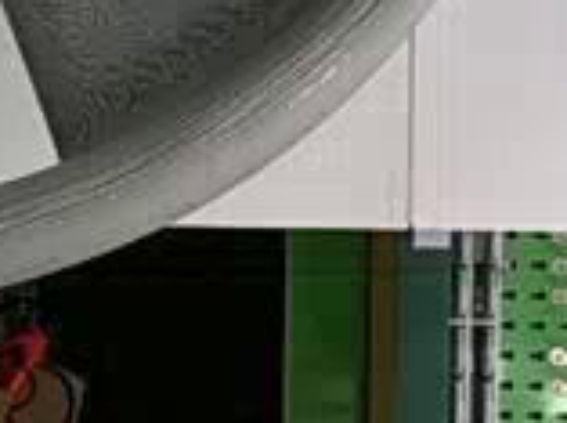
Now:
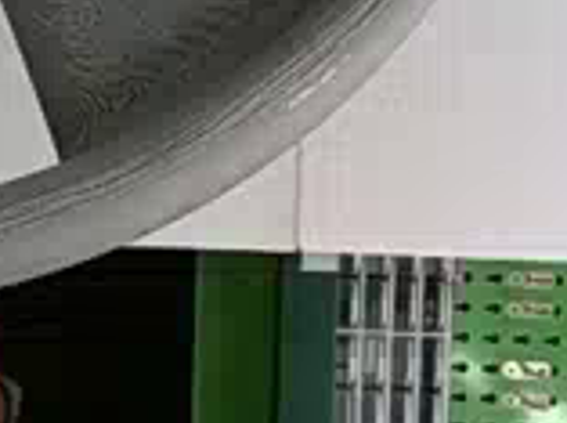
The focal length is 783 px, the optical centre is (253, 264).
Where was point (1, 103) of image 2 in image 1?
hidden
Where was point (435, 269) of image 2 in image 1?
[484, 256]
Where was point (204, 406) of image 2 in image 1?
[296, 390]
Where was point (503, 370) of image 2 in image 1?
[550, 357]
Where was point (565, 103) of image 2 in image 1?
out of view
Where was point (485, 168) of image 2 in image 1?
out of view
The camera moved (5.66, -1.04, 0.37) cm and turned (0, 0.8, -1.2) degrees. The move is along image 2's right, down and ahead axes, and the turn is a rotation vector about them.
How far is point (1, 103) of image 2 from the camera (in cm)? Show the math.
In image 1: hidden, so can't triangulate
Depth ≈ 42.5 cm
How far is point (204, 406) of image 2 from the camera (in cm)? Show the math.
In image 1: (296, 390)
Lens distortion: small
Corrected for the turn = (296, 390) rotated by (0, -0.8, 1.2) degrees = (282, 391)
Shift in x = 282 - 204 = 78 px
Pixels from centre = 282 - 253 = 29 px
Depth = (focal length × move right - pixels from centre × move ahead) / shift = (783 × 5.66 - 29 × 0.37) / 78 = (4431.78 - 10.73) / 78 = 4421.05 / 78 = 56.7 cm
